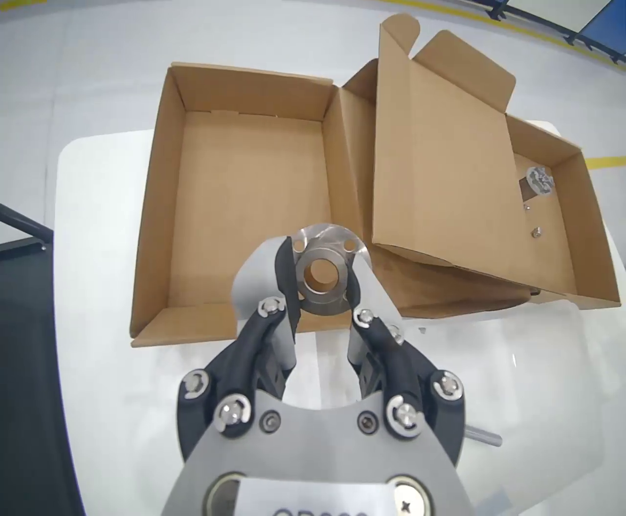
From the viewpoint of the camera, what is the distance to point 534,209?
16.65 inches

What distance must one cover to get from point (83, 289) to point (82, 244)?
55 mm

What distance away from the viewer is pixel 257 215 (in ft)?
1.05

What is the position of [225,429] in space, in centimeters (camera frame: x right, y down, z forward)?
(-2.2, 4.3, 5.8)

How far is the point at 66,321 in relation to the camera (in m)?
0.25

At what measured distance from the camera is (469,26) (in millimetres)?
1609

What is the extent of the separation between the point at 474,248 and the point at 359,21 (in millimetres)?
1760

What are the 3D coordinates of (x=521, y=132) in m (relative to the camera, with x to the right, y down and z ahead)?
(0.396, -0.240, 0.410)

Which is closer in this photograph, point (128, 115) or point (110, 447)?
point (110, 447)

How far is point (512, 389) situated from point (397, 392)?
0.41m

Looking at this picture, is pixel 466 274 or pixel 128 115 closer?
pixel 466 274

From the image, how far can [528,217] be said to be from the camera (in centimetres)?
41.5

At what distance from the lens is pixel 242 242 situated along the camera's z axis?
12.12 inches

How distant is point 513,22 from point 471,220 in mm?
3158

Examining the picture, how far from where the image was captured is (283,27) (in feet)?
3.87

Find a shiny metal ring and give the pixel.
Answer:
(332, 240)

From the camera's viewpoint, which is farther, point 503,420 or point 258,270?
point 503,420

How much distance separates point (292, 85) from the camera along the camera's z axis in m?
0.31
